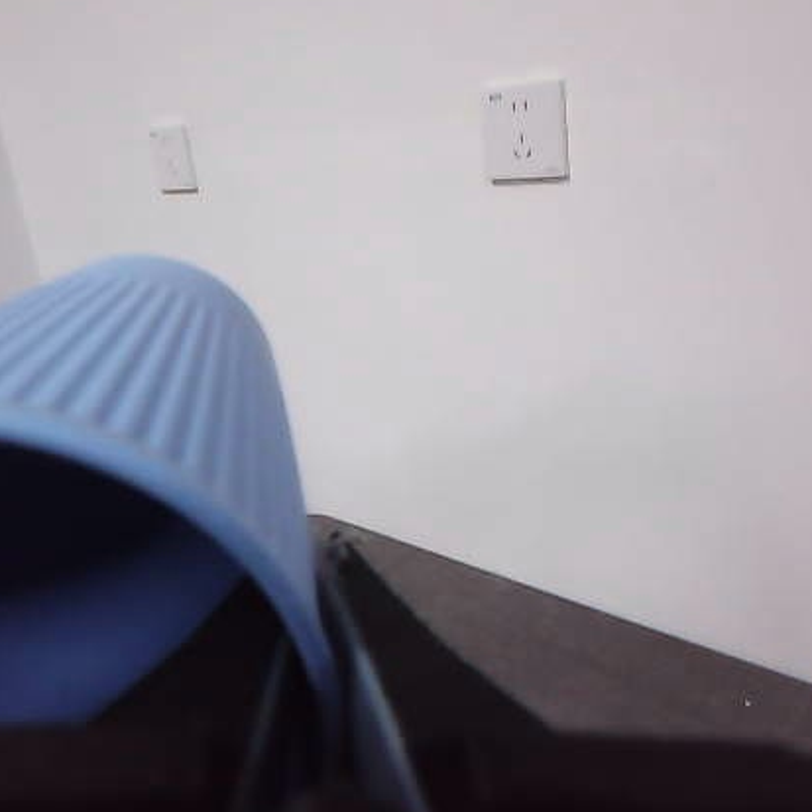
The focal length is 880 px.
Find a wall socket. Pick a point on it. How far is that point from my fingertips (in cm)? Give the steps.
Where the fingertips would meet: pixel (329, 600), depth ≈ 12.3 cm
Wall socket: pixel (523, 115), depth ≈ 78.2 cm
Ahead = object depth − fingertip depth = 78.2 − 12.3 = 65.9 cm
Right of the fingertips ≈ 17.6 cm
Down from the fingertips ≈ -27.1 cm
Total distance = √(ahead² + right² + down²) = √(65.9² + 17.6² + (-27.1)²) = 73.4 cm
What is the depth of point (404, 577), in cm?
104.3
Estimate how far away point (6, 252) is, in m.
1.29
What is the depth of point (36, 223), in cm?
138.4
